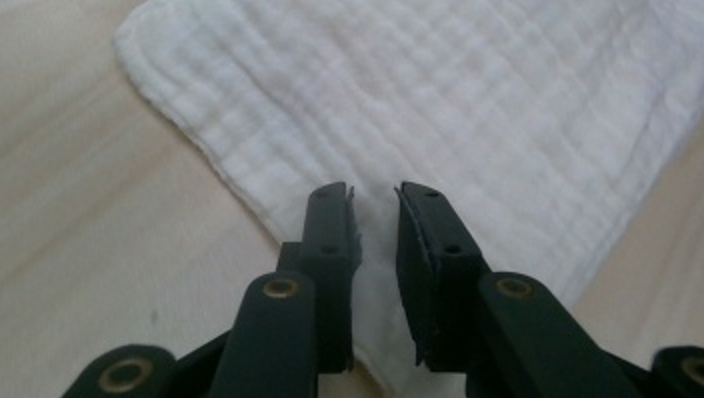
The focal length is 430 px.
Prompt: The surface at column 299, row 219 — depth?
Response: ~98 mm

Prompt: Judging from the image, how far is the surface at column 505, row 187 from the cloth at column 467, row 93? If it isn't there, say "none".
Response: ~33 mm

